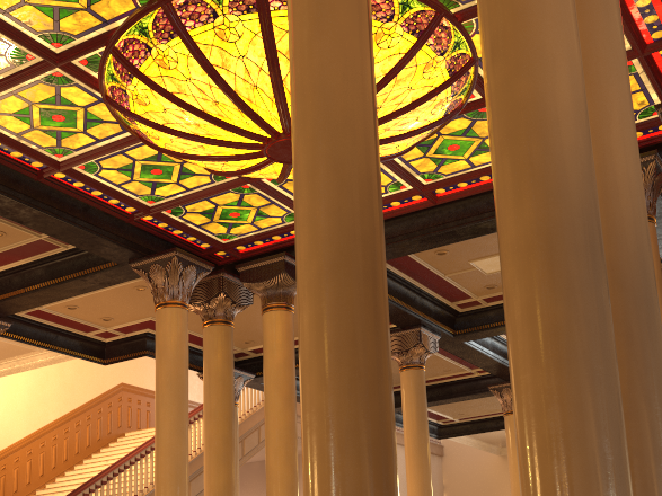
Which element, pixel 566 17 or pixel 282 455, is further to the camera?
pixel 282 455

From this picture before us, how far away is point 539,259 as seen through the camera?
3.22 metres

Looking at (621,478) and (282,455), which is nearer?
(621,478)

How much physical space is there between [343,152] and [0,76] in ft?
15.9

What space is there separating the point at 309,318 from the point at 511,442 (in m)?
13.8

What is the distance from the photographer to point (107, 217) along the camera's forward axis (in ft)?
33.3

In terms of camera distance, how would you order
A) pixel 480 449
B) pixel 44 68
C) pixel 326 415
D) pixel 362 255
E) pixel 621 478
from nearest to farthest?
pixel 621 478
pixel 326 415
pixel 362 255
pixel 44 68
pixel 480 449

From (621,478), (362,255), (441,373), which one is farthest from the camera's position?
(441,373)

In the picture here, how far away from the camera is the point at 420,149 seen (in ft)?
30.5

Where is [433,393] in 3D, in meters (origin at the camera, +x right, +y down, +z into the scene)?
(1.97, 2.73, 18.14)

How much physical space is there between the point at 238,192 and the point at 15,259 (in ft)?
10.2

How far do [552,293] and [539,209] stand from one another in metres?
0.30

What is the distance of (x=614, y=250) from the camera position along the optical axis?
3976mm

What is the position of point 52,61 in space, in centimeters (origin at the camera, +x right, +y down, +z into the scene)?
(-210, -138, 757)

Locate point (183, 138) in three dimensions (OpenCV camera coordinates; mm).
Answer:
(-1169, -848, 7877)

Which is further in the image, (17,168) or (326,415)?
(17,168)

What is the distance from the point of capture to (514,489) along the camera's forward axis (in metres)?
16.4

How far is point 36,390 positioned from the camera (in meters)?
19.6

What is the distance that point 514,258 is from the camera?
10.8 feet

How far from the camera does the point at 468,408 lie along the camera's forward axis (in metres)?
20.4

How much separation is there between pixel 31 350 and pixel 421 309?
619 cm

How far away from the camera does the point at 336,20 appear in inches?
159

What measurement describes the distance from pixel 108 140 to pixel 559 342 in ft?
21.2
